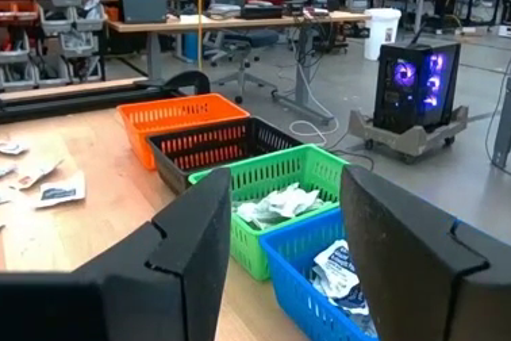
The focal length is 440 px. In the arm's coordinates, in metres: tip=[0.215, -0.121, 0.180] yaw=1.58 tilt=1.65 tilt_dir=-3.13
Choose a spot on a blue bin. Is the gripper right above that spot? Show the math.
Blue bin: pixel (292, 245)
Where the gripper would land: below the picture
Gap right in the picture ~ 0.030 m
Gap up in the picture ~ 0.189 m
Picture right, in the arm's axes = (cos(yaw), sin(yaw)) = (cos(1.58), sin(1.58)) = (-0.009, 1.000)
Picture up, in the arm's axes = (-sin(yaw), cos(yaw)) = (-1.000, -0.009)
Move = gap right * picture right + gap up * picture up = 0.030 * (-0.009, 1.000) + 0.189 * (-1.000, -0.009) = (-0.189, 0.028) m
Target = tip + move = (0.215, -0.121) + (-0.189, 0.028) = (0.026, -0.093) m
Length of the move = sqrt((-0.189)**2 + 0.028**2) = 0.191 m
Lined up (within 0.02 m)? 0.191 >= 0.02, so no
